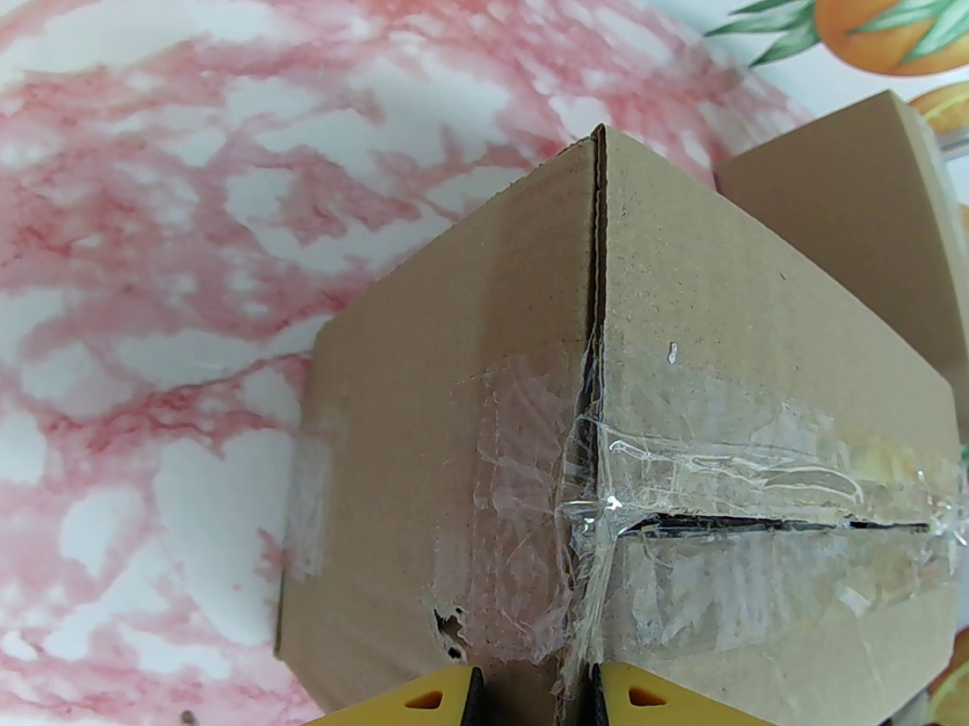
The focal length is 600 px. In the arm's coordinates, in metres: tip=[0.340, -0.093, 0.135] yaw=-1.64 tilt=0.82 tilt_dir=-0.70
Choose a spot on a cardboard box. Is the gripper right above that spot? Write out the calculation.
Cardboard box: at (609, 423)
Going straight down, the gripper lands at: (500, 670)
Gap right in the image ≈ 0.008 m
Gap up in the image ≈ 0.041 m
Image right, in the arm's axes = (cos(yaw), sin(yaw)) = (cos(-1.64), sin(-1.64)) = (-0.069, -0.998)
Image up, in the arm's axes = (-sin(yaw), cos(yaw)) = (0.998, -0.069)
Move = gap right · image right + gap up · image up = 0.008 · (-0.069, -0.998) + 0.041 · (0.998, -0.069) = (0.040, -0.011) m
New position = tip + move = (0.340, -0.093) + (0.040, -0.011) = (0.380, -0.104) m
Length of the move = √(0.040² + (-0.011)²) = 0.041 m
Lined up (within 0.02 m)? 0.041 ≥ 0.02, so no
